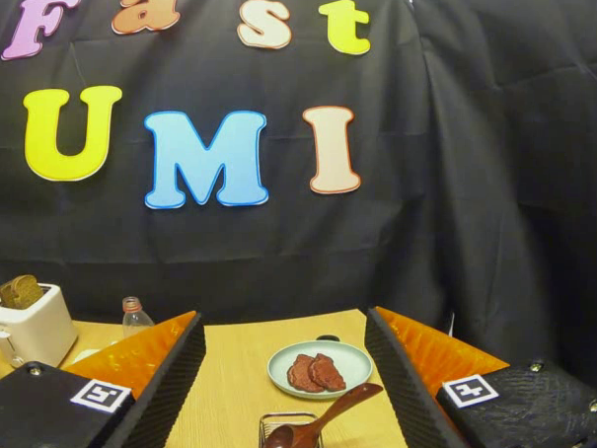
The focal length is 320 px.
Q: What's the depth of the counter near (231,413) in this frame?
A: 426mm
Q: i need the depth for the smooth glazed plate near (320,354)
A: 580mm
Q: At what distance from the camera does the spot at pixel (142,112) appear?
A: 743mm
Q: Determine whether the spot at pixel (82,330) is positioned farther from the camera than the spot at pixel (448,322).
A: Nope
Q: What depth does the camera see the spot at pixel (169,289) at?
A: 808mm
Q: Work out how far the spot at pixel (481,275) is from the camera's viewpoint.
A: 753mm
